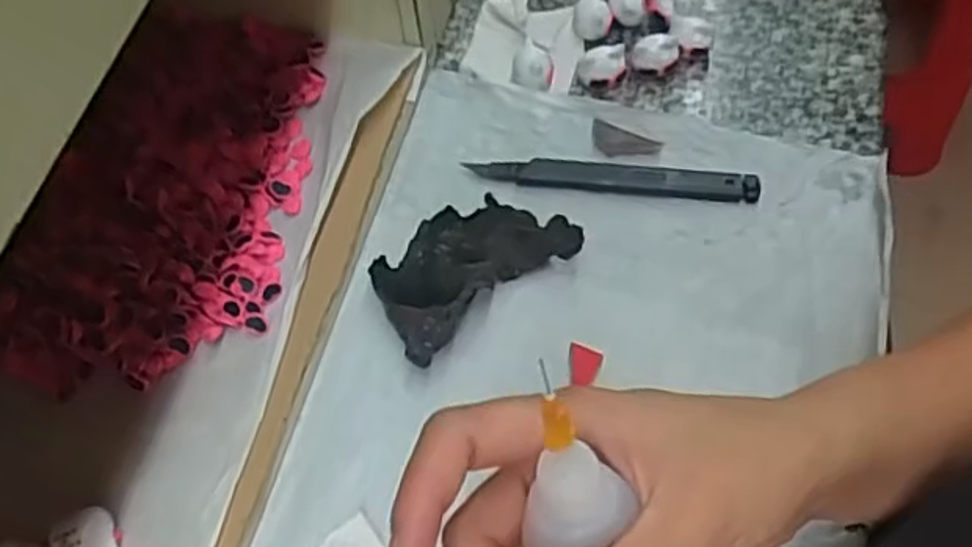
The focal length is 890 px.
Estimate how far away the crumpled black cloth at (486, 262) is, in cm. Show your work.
Edges: (406, 357), (580, 226)
Real span parallel to the image plane ~ 10.5 cm
Span in the image = sqrt((580 - 406)**2 + (357 - 226)**2) = 218 px
Depth = focal length * real span / span in the image = 890 * 10.5 / 218 = 42.9 cm
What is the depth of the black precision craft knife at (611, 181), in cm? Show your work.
Edges: (463, 167), (760, 190)
Real span parallel to the image plane ~ 15.4 cm
Span in the image = sqrt((760 - 463)**2 + (190 - 167)**2) = 298 px
Depth = focal length * real span / span in the image = 890 * 15.4 / 298 = 46.0 cm
